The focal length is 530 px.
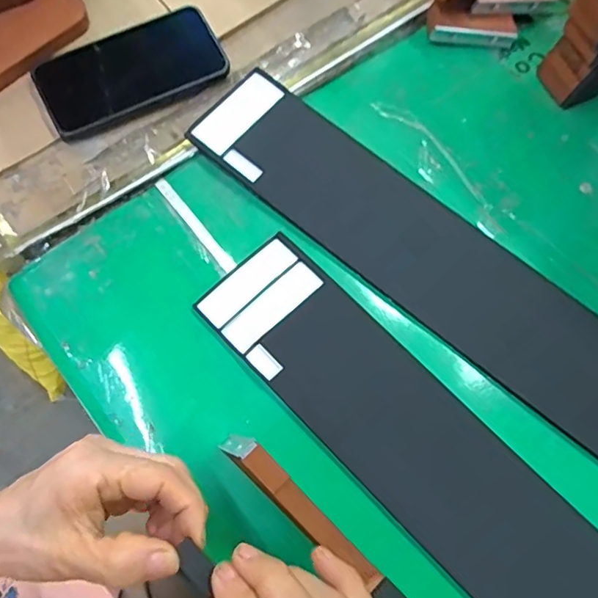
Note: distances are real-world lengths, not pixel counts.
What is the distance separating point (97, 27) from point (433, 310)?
39.9 centimetres

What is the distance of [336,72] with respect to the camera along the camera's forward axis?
0.521 m

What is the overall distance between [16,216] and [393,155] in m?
0.326

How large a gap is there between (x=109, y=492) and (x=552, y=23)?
59.6 centimetres

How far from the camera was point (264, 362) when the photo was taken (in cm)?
40.3

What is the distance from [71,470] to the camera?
221mm

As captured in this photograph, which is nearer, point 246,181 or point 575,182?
point 246,181

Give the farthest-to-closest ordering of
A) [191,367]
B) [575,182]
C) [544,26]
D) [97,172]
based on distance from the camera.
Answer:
[544,26]
[575,182]
[97,172]
[191,367]

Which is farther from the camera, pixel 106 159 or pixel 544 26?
pixel 544 26

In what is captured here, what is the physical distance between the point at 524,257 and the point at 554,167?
100mm

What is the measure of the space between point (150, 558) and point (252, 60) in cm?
44.4

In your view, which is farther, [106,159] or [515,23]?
[515,23]

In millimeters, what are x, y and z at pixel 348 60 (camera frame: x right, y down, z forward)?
(42, -219, 530)

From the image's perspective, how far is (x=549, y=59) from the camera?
0.536 m

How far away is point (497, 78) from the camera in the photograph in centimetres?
54.9

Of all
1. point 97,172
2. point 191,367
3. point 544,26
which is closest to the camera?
point 191,367

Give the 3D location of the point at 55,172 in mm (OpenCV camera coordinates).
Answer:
(-211, -108, 450)

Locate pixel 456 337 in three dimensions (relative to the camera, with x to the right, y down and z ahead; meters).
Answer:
(0.137, 0.037, 0.497)

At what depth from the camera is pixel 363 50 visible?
1.764 feet

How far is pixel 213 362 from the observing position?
403mm

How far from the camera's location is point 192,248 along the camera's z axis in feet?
1.431

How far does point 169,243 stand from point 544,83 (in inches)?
14.92

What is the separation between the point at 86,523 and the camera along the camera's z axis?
0.221 m
